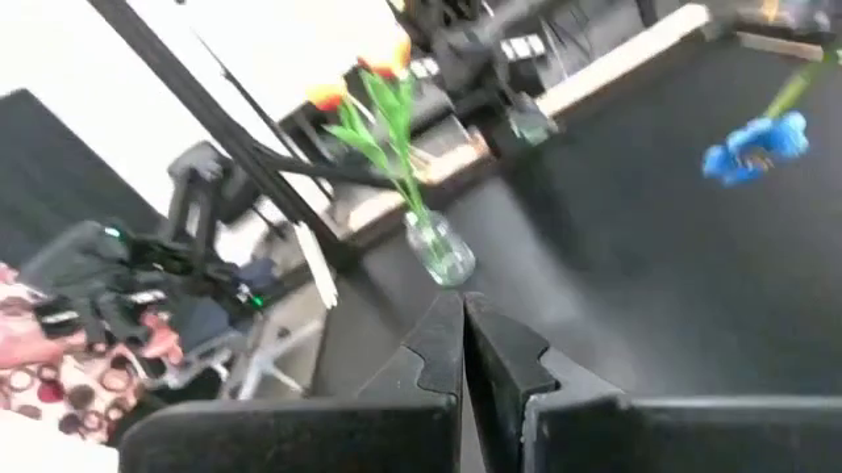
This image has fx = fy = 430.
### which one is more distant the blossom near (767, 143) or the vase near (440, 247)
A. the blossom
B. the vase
B.

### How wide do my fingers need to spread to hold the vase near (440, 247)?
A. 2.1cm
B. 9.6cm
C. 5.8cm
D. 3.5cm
C.

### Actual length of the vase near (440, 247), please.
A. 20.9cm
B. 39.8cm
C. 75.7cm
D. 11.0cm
D.

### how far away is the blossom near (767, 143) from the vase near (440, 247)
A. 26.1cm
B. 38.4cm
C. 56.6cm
B.

